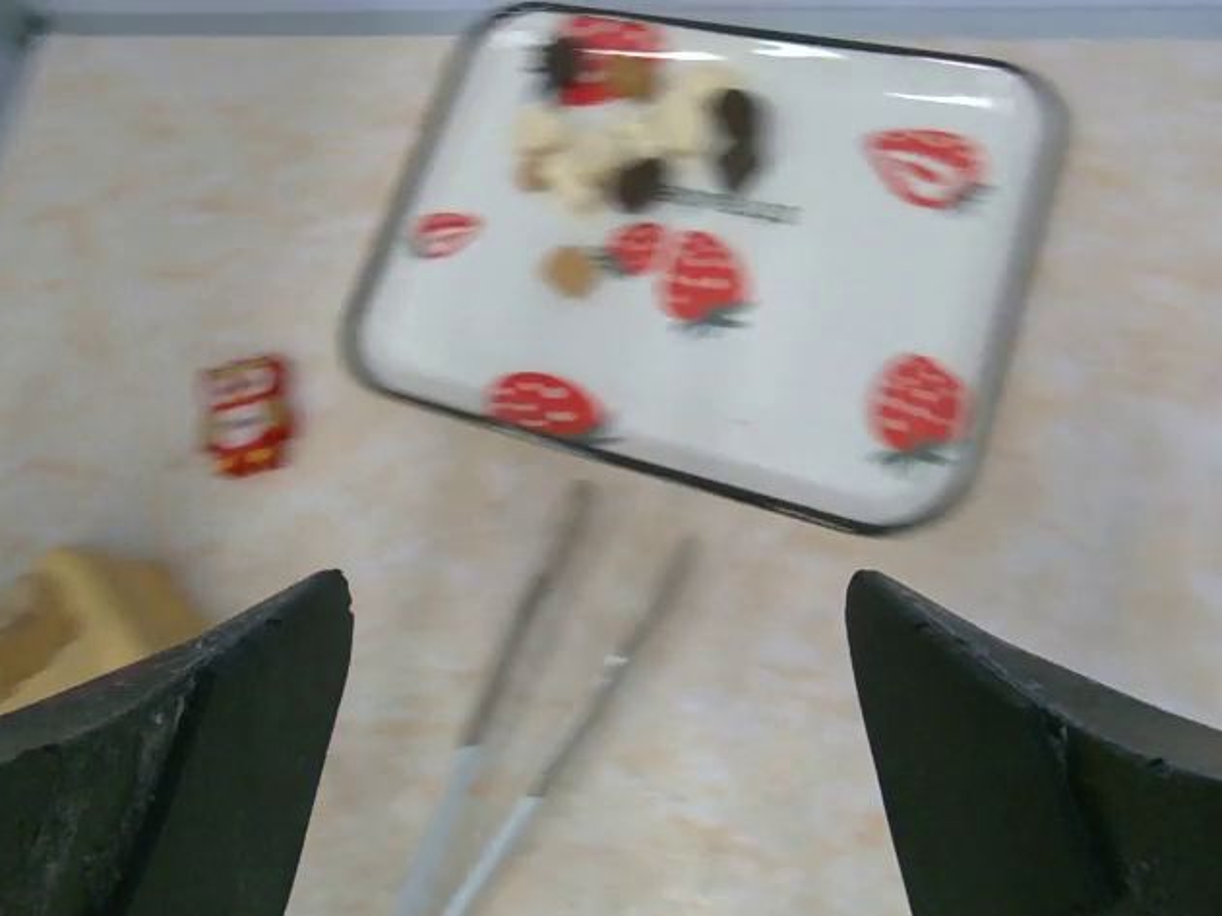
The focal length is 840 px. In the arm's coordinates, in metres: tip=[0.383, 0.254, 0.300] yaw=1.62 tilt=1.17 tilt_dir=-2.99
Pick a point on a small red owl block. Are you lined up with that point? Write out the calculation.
Small red owl block: pixel (241, 386)
Going straight down, the gripper lands at: (733, 674)
Error right in the picture ≈ -0.286 m
Error up in the picture ≈ 0.168 m
Picture right, in the arm's axes = (cos(yaw), sin(yaw)) = (cos(1.62), sin(1.62)) = (-0.049, 0.999)
Picture up, in the arm's axes = (-sin(yaw), cos(yaw)) = (-0.999, -0.049)
Move = error right × picture right + error up × picture up = -0.286 × (-0.049, 0.999) + 0.168 × (-0.999, -0.049) = (-0.154, -0.294) m
Target = tip + move = (0.383, 0.254) + (-0.154, -0.294) = (0.229, -0.040) m
Distance to move = √((-0.154)² + (-0.294)²) = 0.332 m
Lined up (within 0.02 m)? 0.332 ≥ 0.02, so no
